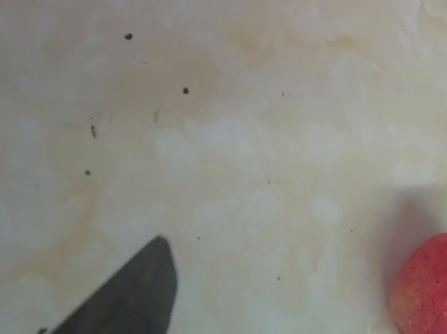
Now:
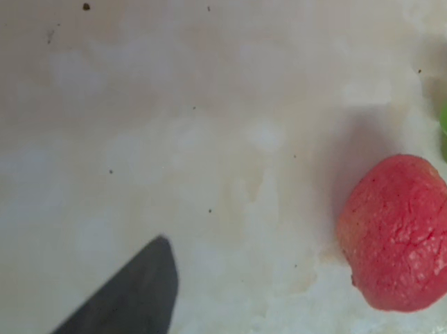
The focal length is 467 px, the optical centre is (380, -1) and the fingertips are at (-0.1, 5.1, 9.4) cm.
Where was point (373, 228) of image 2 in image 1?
[427, 301]
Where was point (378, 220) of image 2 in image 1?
[431, 293]
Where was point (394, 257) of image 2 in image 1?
[446, 329]
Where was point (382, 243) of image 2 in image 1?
[435, 315]
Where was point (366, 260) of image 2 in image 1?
[421, 331]
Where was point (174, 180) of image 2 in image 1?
[249, 248]
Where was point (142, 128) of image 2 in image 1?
[225, 200]
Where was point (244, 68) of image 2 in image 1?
[310, 147]
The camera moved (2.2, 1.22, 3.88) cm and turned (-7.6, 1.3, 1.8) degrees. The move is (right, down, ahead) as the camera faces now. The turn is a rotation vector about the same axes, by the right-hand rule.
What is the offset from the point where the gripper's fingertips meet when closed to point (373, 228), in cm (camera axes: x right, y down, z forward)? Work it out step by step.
In image 1: (427, 301)
Lens distortion: small
With the camera's turn undone = (427, 301) rotated by (7.6, -1.3, -1.8) degrees = (421, 218)
Parallax in x = 421 - 373 = 48 px
Pixels from centre = 421 - 380 = 41 px
Depth = (focal length * move right - pixels from centre * move ahead) / parallax = (467 * 2.2 - 41 * 3.88) / 48 = (1027.4 - 159.08) / 48 = 868.32 / 48 = 18.1 cm
Right of the camera: about -0.2 cm
Down from the camera: about 8.3 cm
Offset = (right, down, depth) - fingertips = (-0.2, 8.3, 18.1) - (-0.1, 5.1, 9.4) = (-0.1, 3.2, 8.7) cm
If I closed now, would that point be between the fingertips? no
